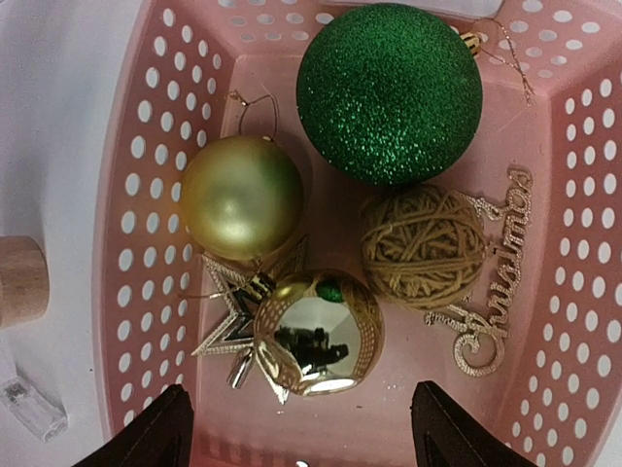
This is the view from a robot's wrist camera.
How far is the green glitter ball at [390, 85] from the fingertips along the camera's axes (x right, y down, z forward)? Express x, y, z in cm as the signed offset from the fingertips to it.
(2.8, -10.0, 0.5)
I'm trying to figure out where the shiny gold ball ornament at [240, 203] is compared to the tips of the gripper fingers. Can you give me x, y, z in cm? The axes follow the camera: x right, y down, z forward.
(-2.6, -6.5, 4.3)
